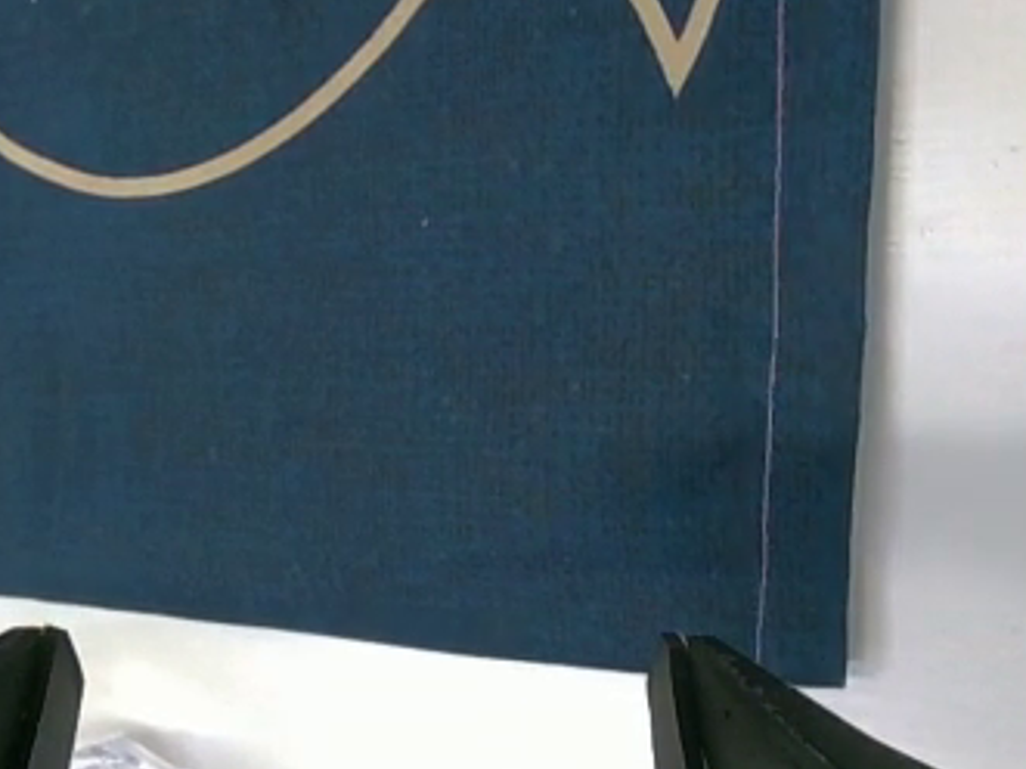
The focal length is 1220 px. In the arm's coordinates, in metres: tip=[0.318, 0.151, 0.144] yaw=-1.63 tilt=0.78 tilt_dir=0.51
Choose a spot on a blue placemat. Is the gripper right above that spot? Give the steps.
Blue placemat: pixel (243, 193)
Spot straight below the gripper: (659, 470)
Offset right in the image ≈ -0.102 m
Offset up in the image ≈ 0.057 m
Image right, in the arm's axes = (cos(yaw), sin(yaw)) = (cos(-1.63), sin(-1.63)) = (-0.059, -0.998)
Image up, in the arm's axes = (-sin(yaw), cos(yaw)) = (0.998, -0.059)
Move = offset right × image right + offset up × image up = -0.102 × (-0.059, -0.998) + 0.057 × (0.998, -0.059) = (0.063, 0.098) m
New position = tip + move = (0.318, 0.151) + (0.063, 0.098) = (0.381, 0.249) m
Distance to move = √(0.063² + 0.098²) = 0.117 m
Lined up (within 0.02 m)? 0.117 ≥ 0.02, so no
